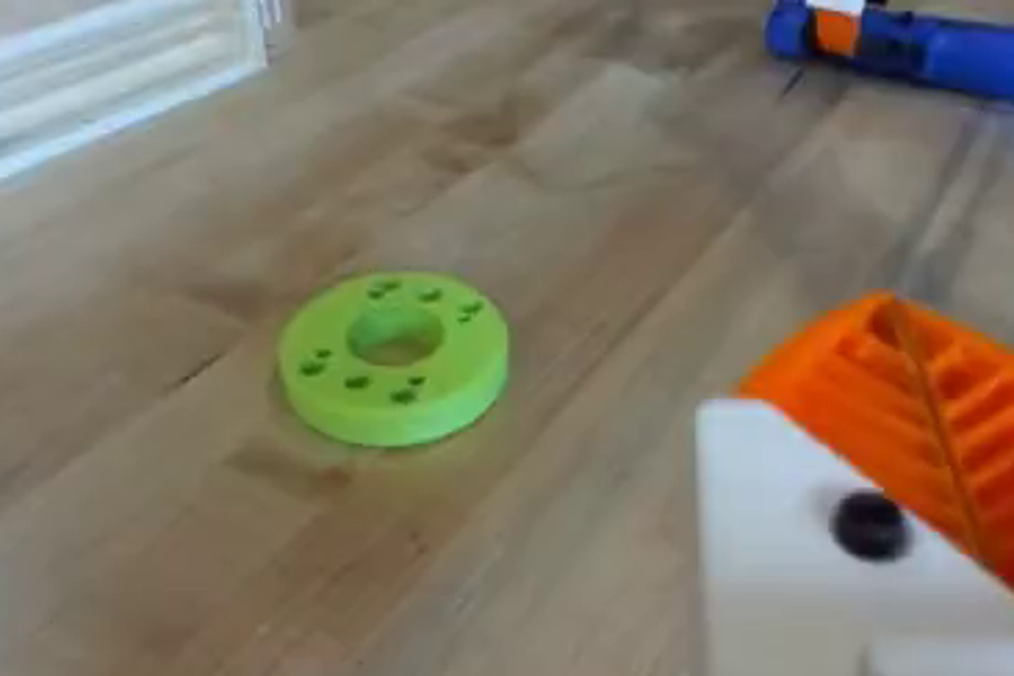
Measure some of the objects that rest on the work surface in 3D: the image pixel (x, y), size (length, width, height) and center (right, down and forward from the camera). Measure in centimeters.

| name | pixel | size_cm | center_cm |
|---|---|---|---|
| green plastic disc | [383, 358] | [8.7, 8.3, 2.1] | [-4.4, 0.9, 42.0] |

